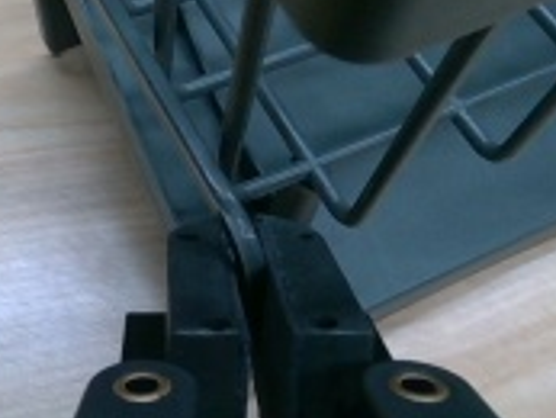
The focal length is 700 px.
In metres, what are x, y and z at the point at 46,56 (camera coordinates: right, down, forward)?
(-0.057, -0.038, 0.166)

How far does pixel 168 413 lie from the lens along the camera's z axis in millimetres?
64

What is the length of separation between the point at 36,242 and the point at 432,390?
3.87 inches

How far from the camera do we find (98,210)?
0.491ft

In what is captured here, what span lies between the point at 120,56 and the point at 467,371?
0.306ft

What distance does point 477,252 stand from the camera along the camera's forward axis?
146 mm

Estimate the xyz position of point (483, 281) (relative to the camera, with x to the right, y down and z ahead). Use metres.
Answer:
(0.043, 0.016, 0.157)

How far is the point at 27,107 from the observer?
0.158 m

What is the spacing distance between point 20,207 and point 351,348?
3.79 inches

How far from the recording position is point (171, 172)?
12.0 cm

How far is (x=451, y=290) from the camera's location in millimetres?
153

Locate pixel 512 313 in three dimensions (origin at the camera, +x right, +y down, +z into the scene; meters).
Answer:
(0.049, 0.022, 0.156)

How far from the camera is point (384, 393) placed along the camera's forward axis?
7.0 centimetres

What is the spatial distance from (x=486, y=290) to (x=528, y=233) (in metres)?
0.015

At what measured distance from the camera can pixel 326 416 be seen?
76mm

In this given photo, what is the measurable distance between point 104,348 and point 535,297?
0.303 ft

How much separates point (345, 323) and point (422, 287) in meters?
0.066

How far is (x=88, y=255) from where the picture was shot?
144 mm
